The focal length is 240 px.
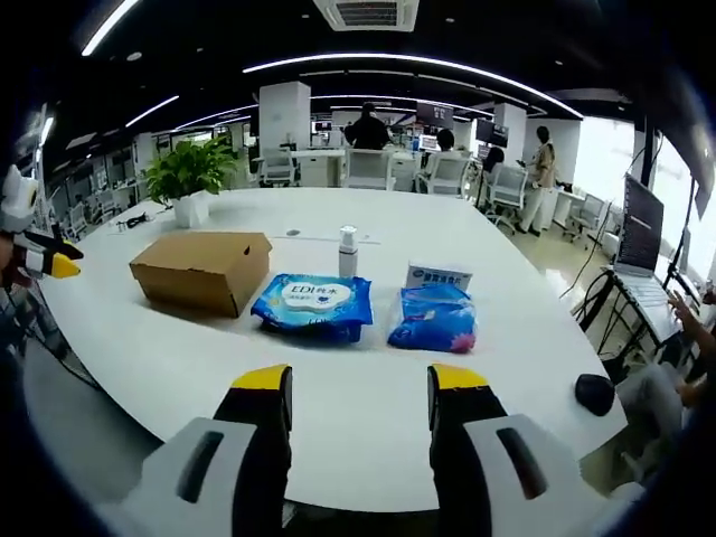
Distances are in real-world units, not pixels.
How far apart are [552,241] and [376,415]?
4018 mm

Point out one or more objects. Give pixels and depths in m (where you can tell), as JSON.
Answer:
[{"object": "blue wipes pack", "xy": [313, 304], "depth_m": 0.335}, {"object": "black mouse", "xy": [593, 394]}, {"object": "small white bottle", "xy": [348, 253], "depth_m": 0.400}]

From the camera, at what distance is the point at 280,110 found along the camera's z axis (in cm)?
457.3

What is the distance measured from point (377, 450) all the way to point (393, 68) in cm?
562.3

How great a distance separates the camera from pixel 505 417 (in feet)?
0.18

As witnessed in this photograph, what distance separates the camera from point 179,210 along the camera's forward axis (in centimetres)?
66.6

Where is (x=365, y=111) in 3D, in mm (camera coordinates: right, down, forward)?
(71, -1899, 2488)

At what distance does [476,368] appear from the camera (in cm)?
28.6

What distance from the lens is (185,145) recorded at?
0.56 metres

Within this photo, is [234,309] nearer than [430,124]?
Yes

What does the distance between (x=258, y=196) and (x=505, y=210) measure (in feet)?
11.16

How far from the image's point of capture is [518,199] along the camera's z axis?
8.377 ft

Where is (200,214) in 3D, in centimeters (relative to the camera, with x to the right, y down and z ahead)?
(-60.2, -18.9, 73.2)

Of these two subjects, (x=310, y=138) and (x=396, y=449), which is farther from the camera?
(x=310, y=138)

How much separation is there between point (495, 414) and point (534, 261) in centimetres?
295.7

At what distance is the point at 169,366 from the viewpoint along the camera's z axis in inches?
9.83

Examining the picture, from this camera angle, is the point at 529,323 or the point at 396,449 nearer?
the point at 396,449

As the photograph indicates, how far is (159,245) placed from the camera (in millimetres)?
397
